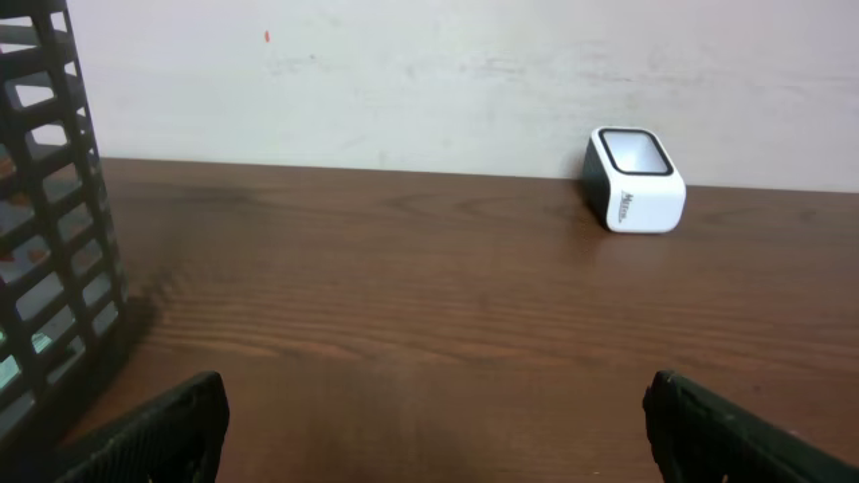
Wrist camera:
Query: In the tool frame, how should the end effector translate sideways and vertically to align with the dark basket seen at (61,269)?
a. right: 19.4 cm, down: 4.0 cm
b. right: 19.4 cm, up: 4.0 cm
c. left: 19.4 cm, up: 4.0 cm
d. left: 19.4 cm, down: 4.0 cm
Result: d
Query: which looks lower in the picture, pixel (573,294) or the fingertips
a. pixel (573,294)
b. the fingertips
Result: b
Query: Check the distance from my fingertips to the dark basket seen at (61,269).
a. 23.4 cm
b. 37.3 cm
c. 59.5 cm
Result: a
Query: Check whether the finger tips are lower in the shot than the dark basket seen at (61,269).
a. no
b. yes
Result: b
